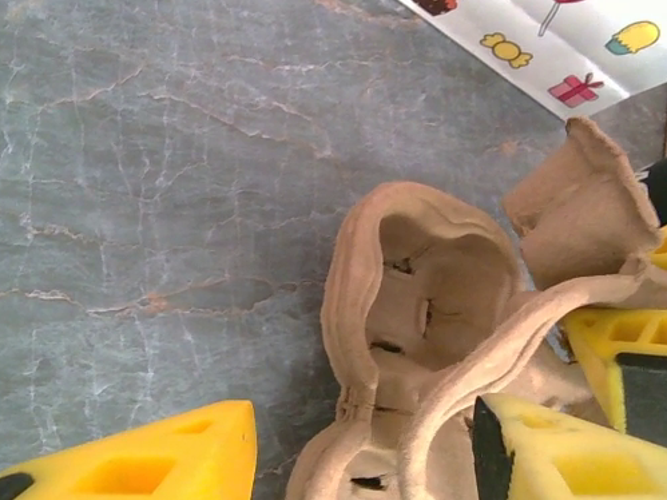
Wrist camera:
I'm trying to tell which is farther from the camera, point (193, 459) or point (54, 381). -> point (54, 381)
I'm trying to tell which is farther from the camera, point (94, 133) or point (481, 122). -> point (481, 122)
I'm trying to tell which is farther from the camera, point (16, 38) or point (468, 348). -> point (468, 348)
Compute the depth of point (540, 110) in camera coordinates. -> 40.8cm
